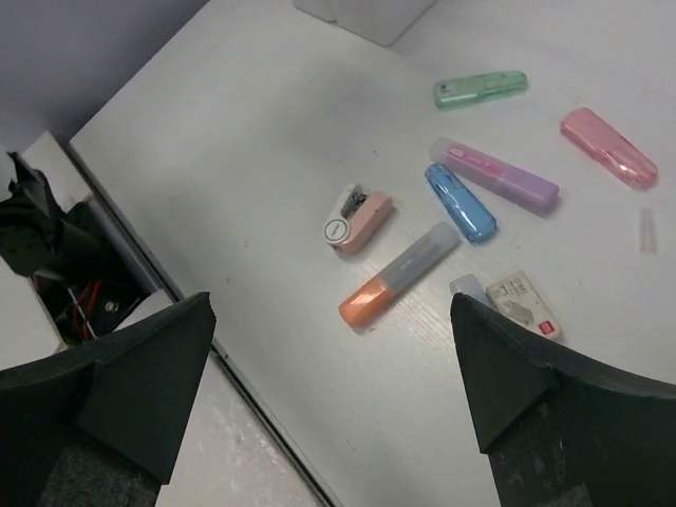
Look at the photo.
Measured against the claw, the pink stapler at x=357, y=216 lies right.
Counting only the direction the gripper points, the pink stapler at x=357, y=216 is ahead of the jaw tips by 18 cm.
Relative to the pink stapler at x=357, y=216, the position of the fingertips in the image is lower.
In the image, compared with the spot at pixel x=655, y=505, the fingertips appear higher.
